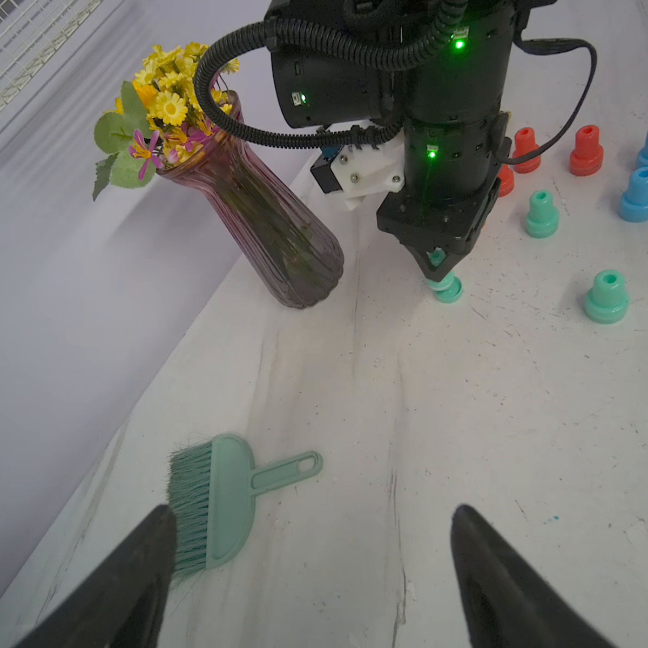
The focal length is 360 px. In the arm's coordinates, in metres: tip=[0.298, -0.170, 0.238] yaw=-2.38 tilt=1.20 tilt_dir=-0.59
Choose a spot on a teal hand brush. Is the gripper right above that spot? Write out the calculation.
Teal hand brush: at (217, 499)
Spot straight below the gripper: (484, 587)
Offset right in the picture: about -0.241 m
Offset up in the picture: about 0.081 m
Picture right, in the arm's axes = (cos(yaw), sin(yaw)) = (cos(-2.38), sin(-2.38)) = (-0.724, -0.690)
Picture up, in the arm's axes = (-sin(yaw), cos(yaw)) = (0.690, -0.724)
Move = offset right * picture right + offset up * picture up = -0.241 * (-0.724, -0.690) + 0.081 * (0.690, -0.724) = (0.230, 0.108) m
Target = tip + move = (0.298, -0.170) + (0.230, 0.108) = (0.528, -0.062) m
Length of the move = sqrt(0.230^2 + 0.108^2) = 0.254 m
Lined up (within 0.02 m)? 0.254 >= 0.02, so no
